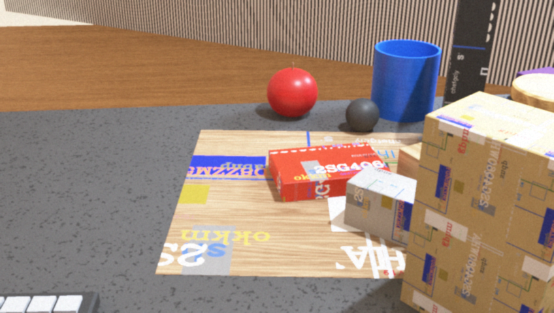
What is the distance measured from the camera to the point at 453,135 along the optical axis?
370 mm

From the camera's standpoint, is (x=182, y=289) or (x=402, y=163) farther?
(x=402, y=163)

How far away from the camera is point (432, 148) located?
385mm

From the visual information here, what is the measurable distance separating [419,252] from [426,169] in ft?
0.219

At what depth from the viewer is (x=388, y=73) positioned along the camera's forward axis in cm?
74.7

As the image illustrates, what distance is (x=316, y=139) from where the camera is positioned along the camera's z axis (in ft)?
2.346

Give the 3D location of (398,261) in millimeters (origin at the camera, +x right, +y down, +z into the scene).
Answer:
(105, 91, 497)

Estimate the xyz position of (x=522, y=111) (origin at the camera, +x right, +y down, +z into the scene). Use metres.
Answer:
(0.165, -0.030, 0.388)

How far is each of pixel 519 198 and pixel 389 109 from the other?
426mm

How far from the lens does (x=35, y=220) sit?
54.9 centimetres

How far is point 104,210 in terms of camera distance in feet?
1.854

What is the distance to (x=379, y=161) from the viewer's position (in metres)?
0.616

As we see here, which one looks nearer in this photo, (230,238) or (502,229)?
(502,229)

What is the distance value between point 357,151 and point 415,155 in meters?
0.072

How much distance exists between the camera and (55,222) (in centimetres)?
54.6

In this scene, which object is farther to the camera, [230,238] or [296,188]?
[296,188]

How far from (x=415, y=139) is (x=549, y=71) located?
0.221 metres
